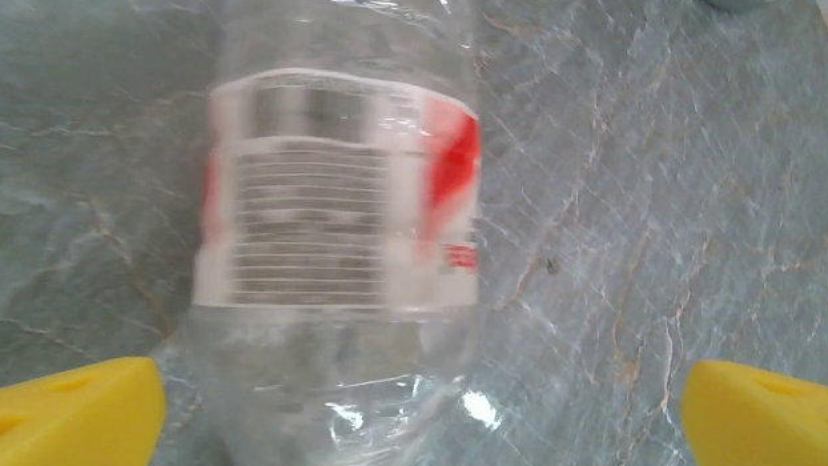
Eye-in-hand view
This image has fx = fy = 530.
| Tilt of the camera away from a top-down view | 31° |
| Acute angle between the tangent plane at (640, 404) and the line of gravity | 90° |
